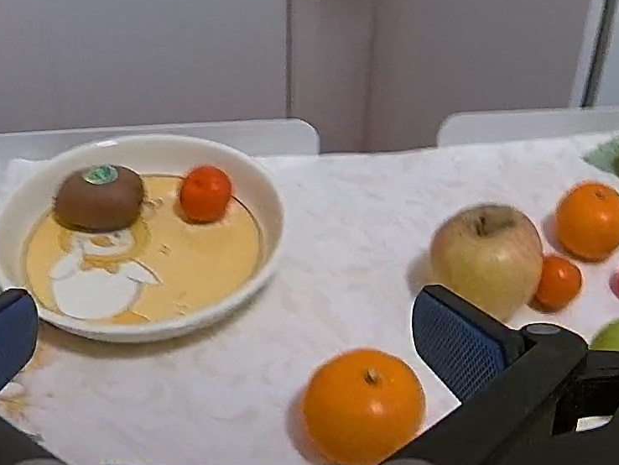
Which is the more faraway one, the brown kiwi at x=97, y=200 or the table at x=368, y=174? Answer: the table
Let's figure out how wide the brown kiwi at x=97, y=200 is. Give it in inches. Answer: 2.5 in
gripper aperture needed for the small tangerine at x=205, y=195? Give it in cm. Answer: 3.7 cm
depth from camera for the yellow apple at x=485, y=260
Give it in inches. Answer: 12.7 in
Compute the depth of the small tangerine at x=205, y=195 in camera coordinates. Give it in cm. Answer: 42.1 cm
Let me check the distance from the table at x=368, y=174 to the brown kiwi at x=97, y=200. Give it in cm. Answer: 20.9 cm
